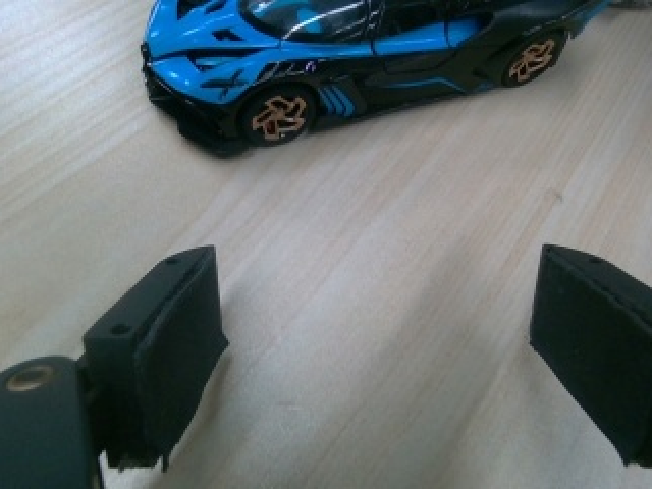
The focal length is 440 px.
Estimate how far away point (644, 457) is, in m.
0.065
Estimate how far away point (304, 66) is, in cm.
12.3
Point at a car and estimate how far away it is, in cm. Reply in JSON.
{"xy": [267, 68], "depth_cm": 12.1}
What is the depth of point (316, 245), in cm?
12.3
